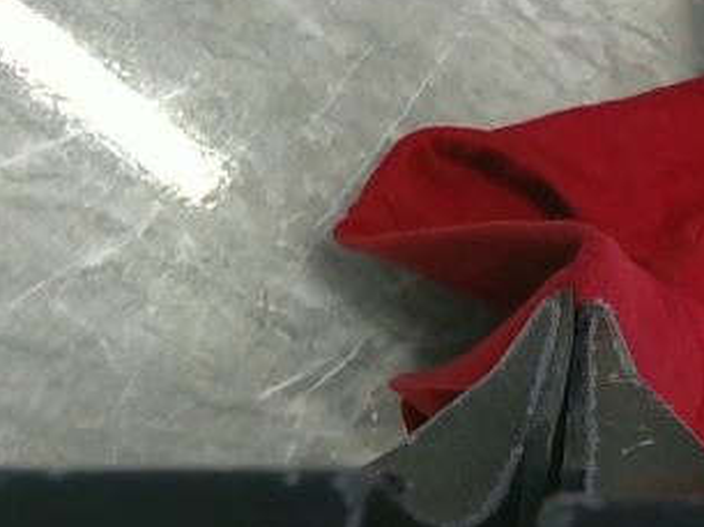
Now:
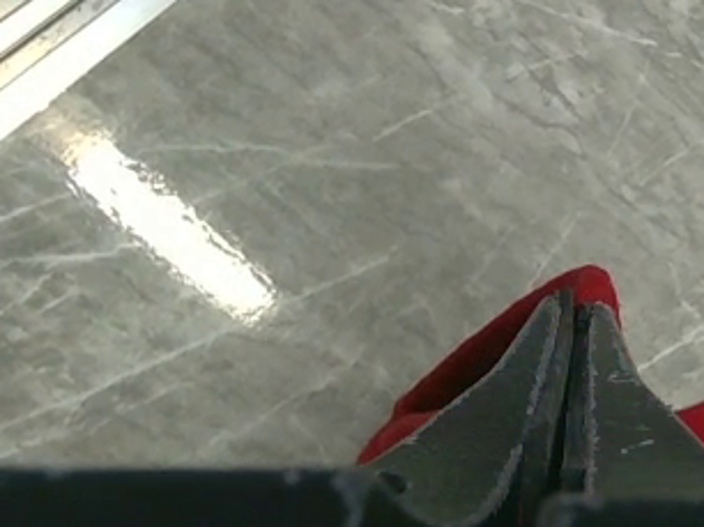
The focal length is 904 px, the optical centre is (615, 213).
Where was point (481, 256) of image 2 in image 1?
[325, 88]
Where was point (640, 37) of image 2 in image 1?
out of view
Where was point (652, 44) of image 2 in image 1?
out of view
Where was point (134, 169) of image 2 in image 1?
out of view
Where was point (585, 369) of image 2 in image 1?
on the gripper
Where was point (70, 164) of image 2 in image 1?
out of view
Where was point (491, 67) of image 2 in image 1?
out of view
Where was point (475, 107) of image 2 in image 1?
out of view
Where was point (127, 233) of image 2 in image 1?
out of view
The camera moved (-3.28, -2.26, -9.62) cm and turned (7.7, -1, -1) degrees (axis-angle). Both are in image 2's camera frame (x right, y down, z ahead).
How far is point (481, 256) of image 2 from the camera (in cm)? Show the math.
In image 1: (325, 88)
Lens distortion: small
Corrected for the turn = (325, 88) rotated by (-7.7, 1, 1) degrees = (346, 206)
Shift in x = 346 - 481 = -135 px
Pixels from centre = 346 - 615 = -269 px
Depth = (focal length * move right - pixels from centre * move ahead) / shift = (904 * (-3.28) - (-269) * (-9.62)) / (-135) = (-2965.12 - 2587.78) / (-135) = -5552.9 / (-135) = 41.1 cm
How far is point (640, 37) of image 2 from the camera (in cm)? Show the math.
In image 1: out of view, so can't triangulate
Estimated depth ≈ 46.6 cm
